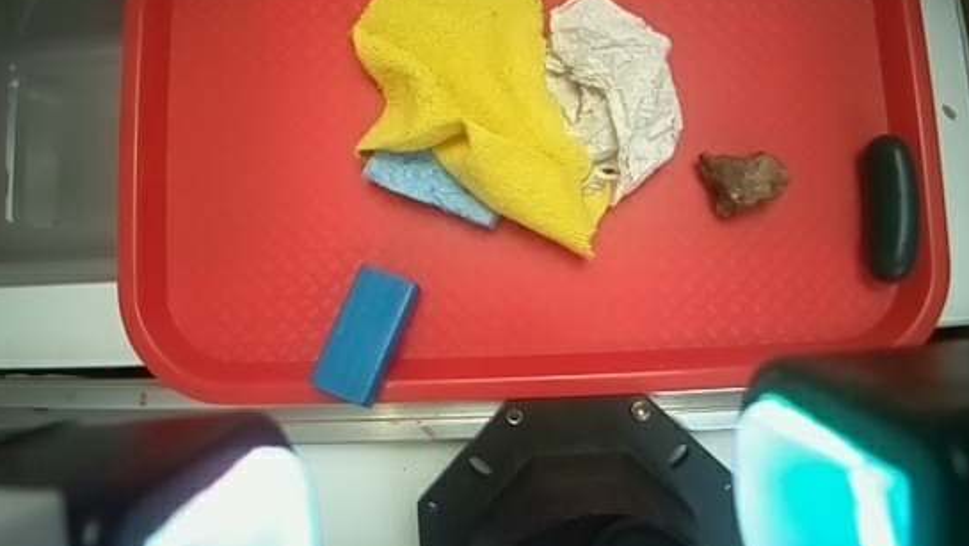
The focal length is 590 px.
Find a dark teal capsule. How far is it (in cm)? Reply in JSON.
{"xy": [889, 207], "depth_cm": 29.0}
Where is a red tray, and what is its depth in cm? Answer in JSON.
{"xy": [240, 321], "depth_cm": 29.1}
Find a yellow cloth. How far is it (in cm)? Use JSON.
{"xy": [468, 72], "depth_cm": 29.2}
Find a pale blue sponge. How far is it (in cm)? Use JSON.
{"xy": [418, 184], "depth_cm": 29.4}
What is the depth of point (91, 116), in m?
0.307
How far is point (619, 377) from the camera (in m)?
0.281
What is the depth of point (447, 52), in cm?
29.4
